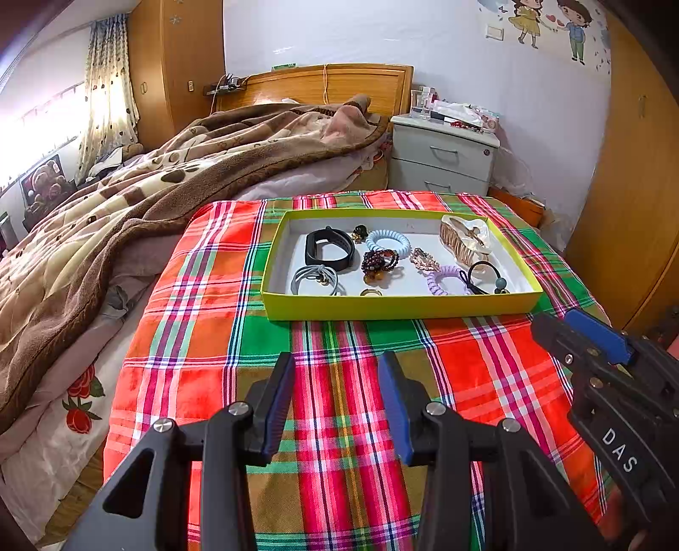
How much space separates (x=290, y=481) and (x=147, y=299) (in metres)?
0.42

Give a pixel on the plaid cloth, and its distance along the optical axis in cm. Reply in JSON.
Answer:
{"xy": [340, 382], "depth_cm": 18.7}

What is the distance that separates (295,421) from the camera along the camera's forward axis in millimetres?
165

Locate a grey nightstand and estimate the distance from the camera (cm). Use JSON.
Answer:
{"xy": [441, 157], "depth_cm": 79.4}

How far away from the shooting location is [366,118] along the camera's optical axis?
0.83 metres

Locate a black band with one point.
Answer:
(330, 250)

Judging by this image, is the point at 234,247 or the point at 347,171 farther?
the point at 347,171

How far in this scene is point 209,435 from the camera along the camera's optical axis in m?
0.06

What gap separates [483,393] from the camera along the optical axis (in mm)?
173

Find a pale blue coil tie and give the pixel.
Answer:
(388, 242)

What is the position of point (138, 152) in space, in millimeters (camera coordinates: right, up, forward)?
(-1655, 1168, 1493)

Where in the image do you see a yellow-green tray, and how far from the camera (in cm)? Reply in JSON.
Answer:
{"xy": [399, 306], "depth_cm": 21.3}

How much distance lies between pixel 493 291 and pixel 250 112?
4.644ft

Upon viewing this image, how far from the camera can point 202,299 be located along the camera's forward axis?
0.804 ft

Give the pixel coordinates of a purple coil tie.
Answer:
(441, 280)

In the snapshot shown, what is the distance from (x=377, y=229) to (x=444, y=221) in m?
0.09

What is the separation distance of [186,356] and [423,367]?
199mm

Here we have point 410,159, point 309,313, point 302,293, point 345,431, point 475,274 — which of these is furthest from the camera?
point 410,159

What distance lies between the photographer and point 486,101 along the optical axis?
2.833 ft

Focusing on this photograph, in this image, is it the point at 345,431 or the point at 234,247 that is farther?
the point at 234,247

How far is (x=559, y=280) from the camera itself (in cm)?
26.5

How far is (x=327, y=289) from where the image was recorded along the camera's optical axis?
0.25m

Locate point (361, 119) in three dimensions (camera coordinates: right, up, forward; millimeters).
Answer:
(93, 624, 797)
